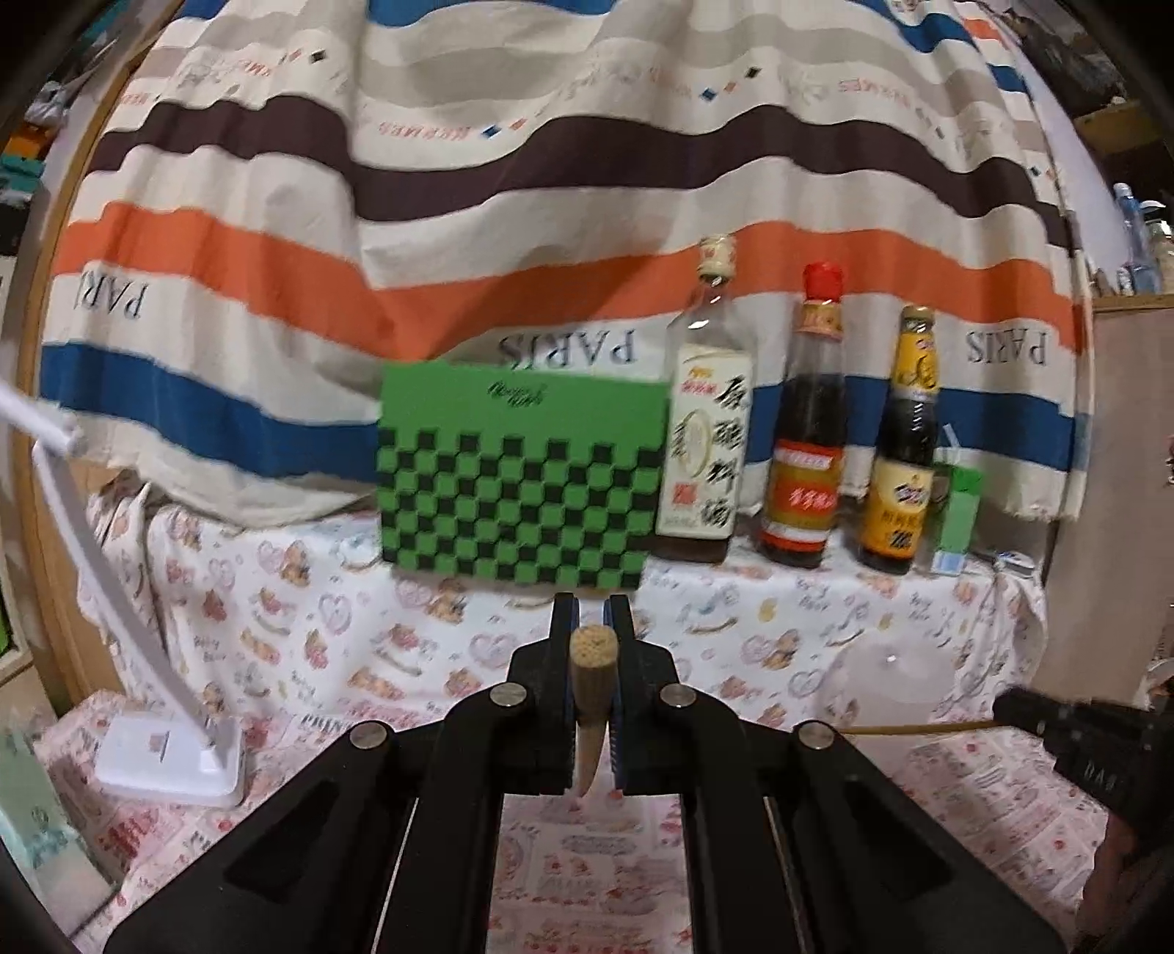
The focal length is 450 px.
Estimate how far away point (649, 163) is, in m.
0.310
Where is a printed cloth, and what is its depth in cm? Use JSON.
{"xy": [320, 190], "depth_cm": 24.1}
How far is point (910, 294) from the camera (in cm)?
31.2
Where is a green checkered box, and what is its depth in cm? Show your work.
Pixel: (507, 475)
Edge pixels: (377, 462), (657, 490)
Apparent size = √((657 − 377)² + (490 − 462)²) = 281 px
Actual size ≈ 17.4 cm
Distance = focal length × actual size / apparent size = 450 × 17.4 / 281 = 27.9 cm
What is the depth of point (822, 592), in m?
0.315
